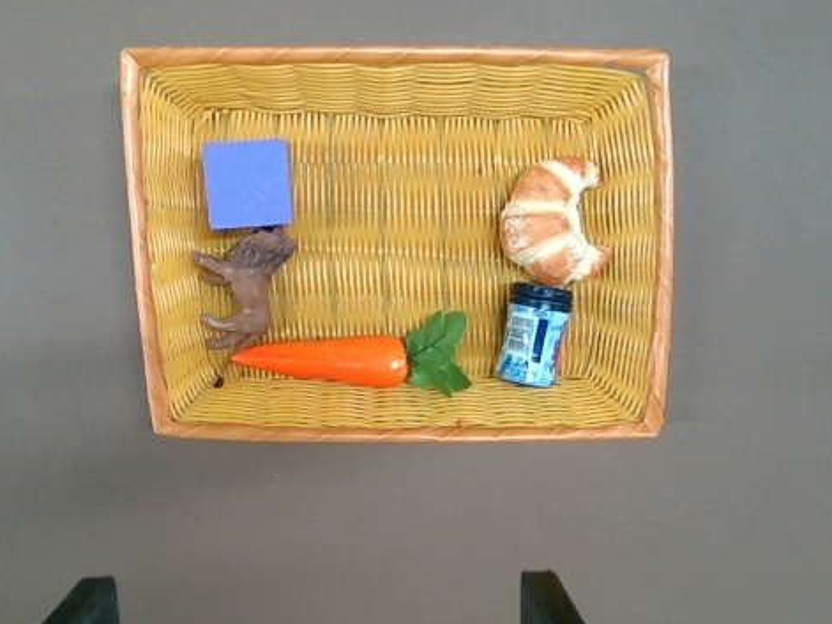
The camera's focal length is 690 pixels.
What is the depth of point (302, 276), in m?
0.563
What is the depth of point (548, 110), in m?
0.537
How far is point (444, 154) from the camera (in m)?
0.551
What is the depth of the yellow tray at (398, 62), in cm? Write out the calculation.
Actual span ≈ 39.6 cm
Edge pixels: (131, 244), (672, 244)
Apparent span = 672 - 131 = 541 px
Distance = focal length × actual span / apparent span = 690 × 39.6 / 541 = 50.5 cm
